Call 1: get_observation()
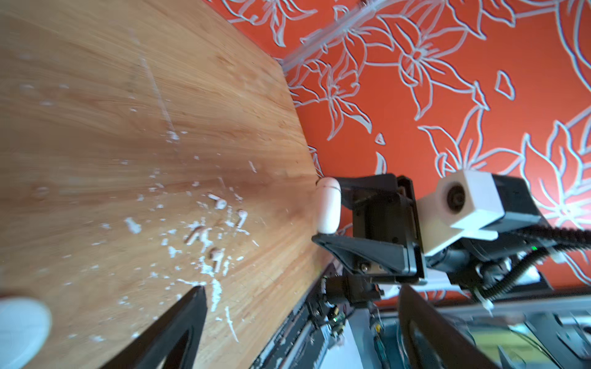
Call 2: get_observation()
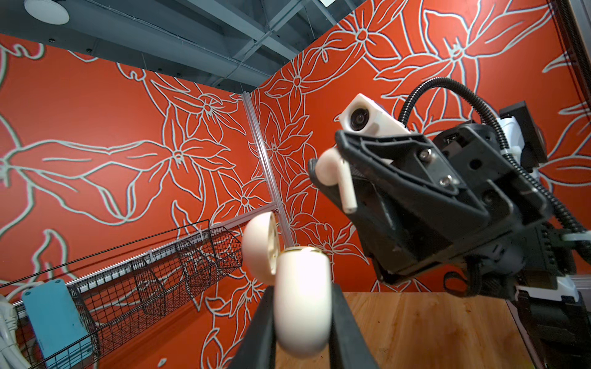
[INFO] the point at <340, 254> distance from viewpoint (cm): 89.9
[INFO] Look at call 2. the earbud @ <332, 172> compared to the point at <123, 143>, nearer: earbud @ <332, 172>
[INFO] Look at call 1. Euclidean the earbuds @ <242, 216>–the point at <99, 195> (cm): 20.1
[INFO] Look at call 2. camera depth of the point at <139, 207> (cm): 58.1
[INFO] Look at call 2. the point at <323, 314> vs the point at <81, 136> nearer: point at <323, 314>
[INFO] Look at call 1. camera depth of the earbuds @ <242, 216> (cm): 38.6
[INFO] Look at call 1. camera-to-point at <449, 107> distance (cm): 67.5
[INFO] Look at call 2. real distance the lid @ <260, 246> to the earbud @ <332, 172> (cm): 4.5
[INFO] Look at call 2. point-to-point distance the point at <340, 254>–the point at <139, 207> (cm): 74.2
